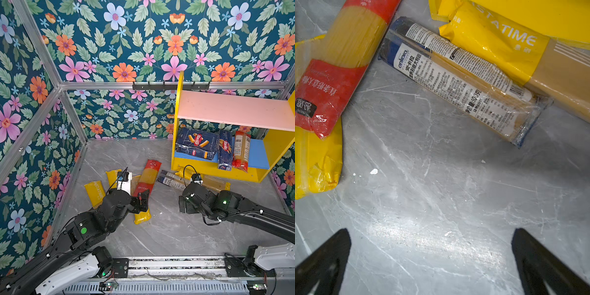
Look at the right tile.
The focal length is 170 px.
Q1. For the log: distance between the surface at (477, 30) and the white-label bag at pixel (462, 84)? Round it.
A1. 3 inches

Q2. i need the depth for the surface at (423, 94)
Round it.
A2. 11 inches

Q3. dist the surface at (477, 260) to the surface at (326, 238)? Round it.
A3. 10 inches

